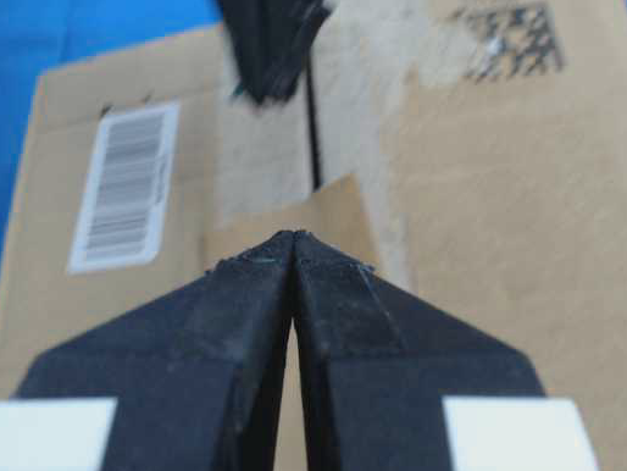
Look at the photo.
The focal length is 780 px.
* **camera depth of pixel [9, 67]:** 0.460 m
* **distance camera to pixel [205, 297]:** 0.100 m
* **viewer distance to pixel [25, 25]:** 0.479 m
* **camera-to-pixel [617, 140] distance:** 0.228 m
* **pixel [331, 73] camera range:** 0.262 m
